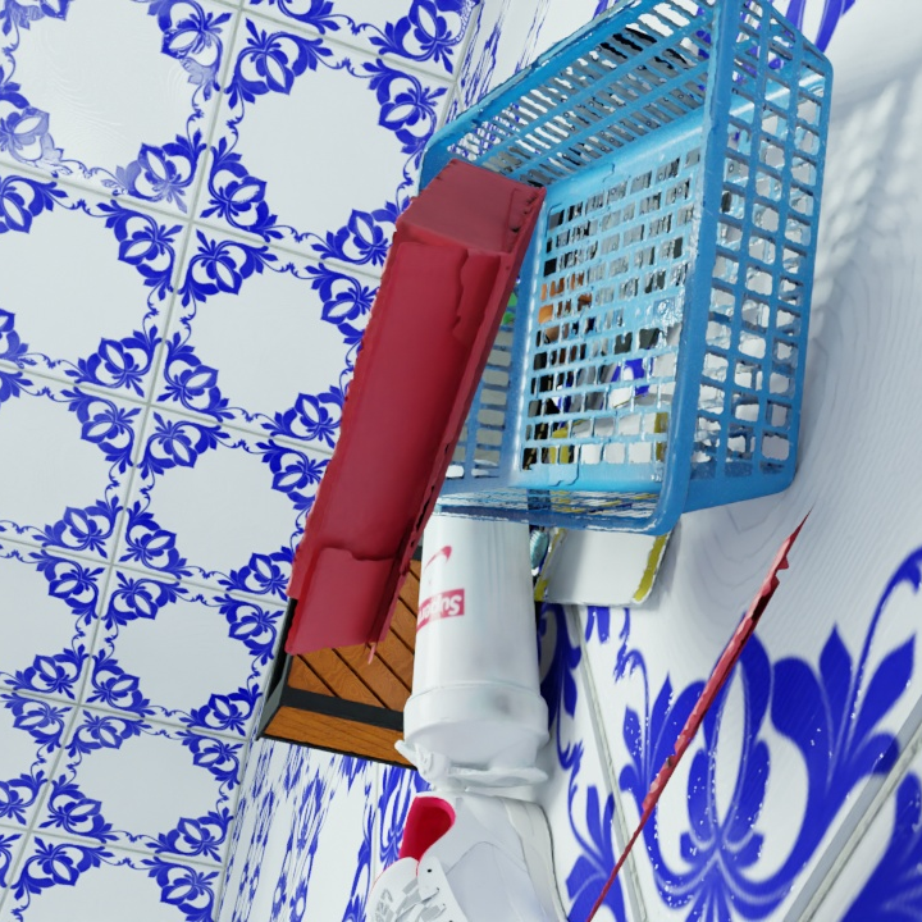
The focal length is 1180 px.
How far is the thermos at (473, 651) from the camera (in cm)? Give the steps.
Opposite edges: (503, 519), (469, 793)
Actual size across the line of sight ≈ 18.8 cm
Size in the image = sqrt((503 - 469)^2 + (793 - 519)^2) = 276 px
Depth = focal length * actual size / size in the image = 1180 * 18.8 / 276 = 80.4 cm
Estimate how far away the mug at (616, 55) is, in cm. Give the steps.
Opposite edges: (560, 159), (674, 49)
Actual size across the line of sight ≈ 11.8 cm
Size in the image = sqrt((674 - 560)^2 + (159 - 49)^2) = 158 px
Depth = focal length * actual size / size in the image = 1180 * 11.8 / 158 = 88.1 cm
